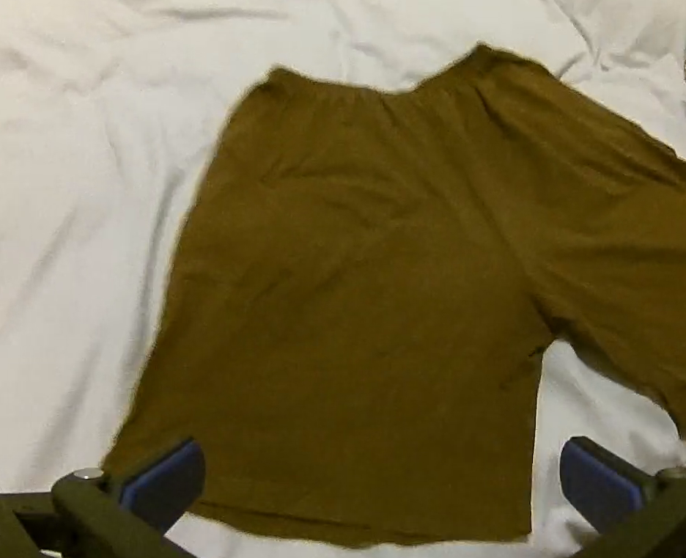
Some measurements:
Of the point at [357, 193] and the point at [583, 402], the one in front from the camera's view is the point at [583, 402].
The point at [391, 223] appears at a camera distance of 42cm.
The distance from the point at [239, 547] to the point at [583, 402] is 24cm.
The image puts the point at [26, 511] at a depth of 8cm.
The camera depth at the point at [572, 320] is 37cm.
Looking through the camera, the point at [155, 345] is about 35cm away.
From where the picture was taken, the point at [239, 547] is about 29cm away.
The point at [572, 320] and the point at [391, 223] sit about 15cm from each other.
